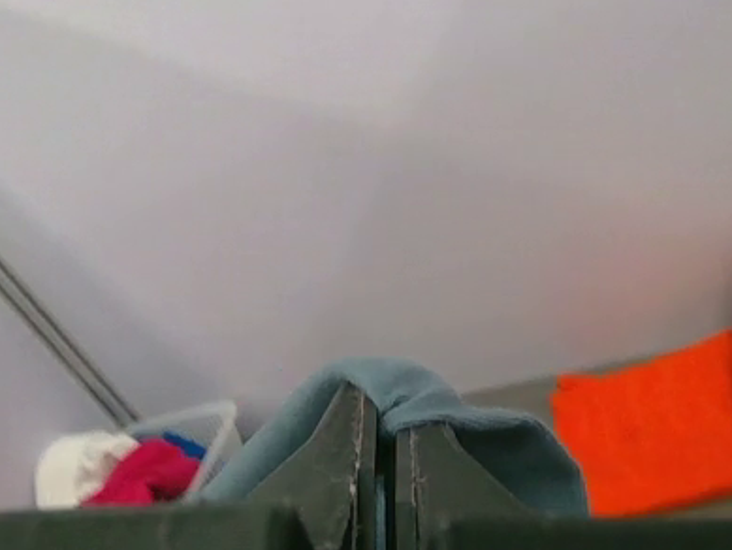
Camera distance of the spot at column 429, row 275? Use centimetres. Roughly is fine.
Roughly 92 cm from the viewpoint.
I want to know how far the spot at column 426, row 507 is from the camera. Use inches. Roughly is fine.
Looks like 3 in.
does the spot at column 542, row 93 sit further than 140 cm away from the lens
No
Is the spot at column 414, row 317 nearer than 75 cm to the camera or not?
No
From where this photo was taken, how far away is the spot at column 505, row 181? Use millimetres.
Approximately 822 mm.
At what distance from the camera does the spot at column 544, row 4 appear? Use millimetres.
Close to 704 mm.
